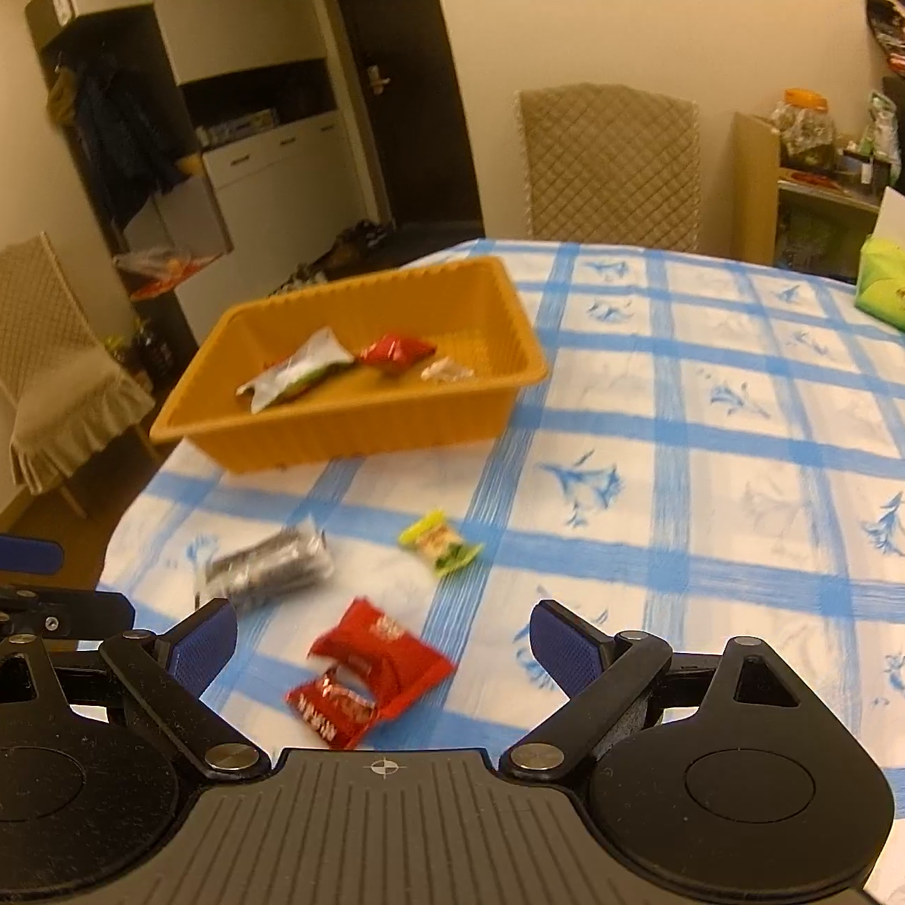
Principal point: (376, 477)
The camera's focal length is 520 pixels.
> From the gripper camera's point of view, where exactly is the yellow-green candy? Please answer with x, y, z in m using the axes x right, y down, z forward.
(0.032, 0.035, 0.291)
> pos of the dark packet relative to cam, x right, y down, z forward, in m
(-0.068, 0.050, 0.291)
